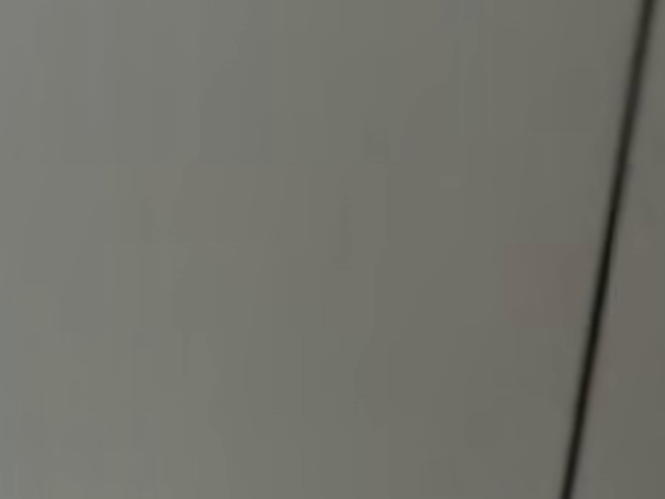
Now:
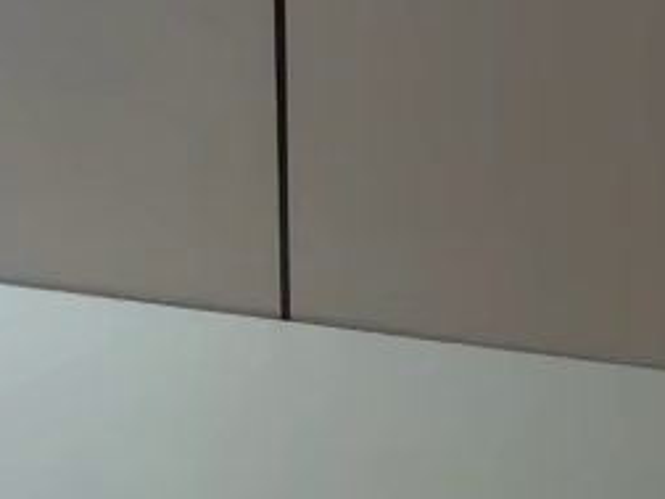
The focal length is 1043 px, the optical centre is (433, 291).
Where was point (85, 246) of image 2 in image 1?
out of view
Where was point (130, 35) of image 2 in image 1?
out of view
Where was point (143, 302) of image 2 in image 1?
out of view
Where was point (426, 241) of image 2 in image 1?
out of view
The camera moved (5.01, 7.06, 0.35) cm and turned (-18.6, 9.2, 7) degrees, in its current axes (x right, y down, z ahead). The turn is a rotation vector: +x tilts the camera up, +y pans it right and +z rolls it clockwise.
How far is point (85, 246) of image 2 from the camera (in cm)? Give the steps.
Same point in image 1: out of view, so can't triangulate
Estimated depth ≈ 50.3 cm
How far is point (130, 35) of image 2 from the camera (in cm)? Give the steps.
Same point in image 1: out of view, so can't triangulate
Estimated depth ≈ 42.3 cm
